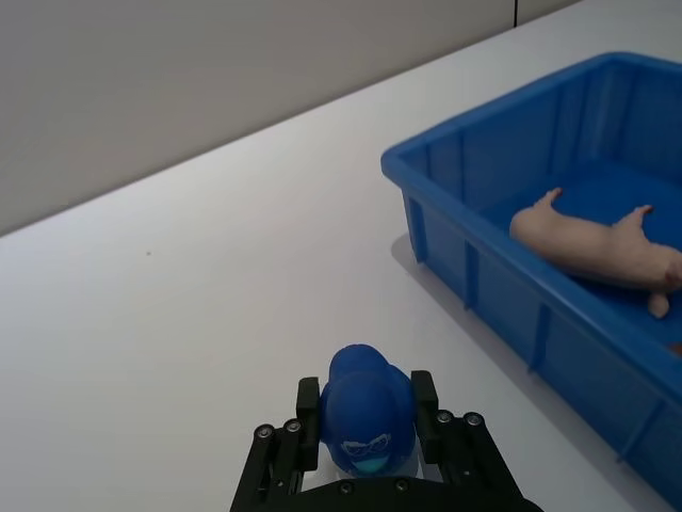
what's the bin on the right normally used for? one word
Storage

I'd like the distance from the camera to the point at column 566, row 479.
I'd say 15.9 cm.

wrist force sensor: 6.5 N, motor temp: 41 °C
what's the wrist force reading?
The wrist force sensor reads 6.5 N.

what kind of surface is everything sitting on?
It's a plain, smooth white tabletop.

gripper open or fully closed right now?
It's partly open, with the fingers held apart by the object between them.

How far back is the counter at column 192, row 299 relative to the blue toy at column 367, row 415, as seen by the camera?
Close to 12.9 cm.

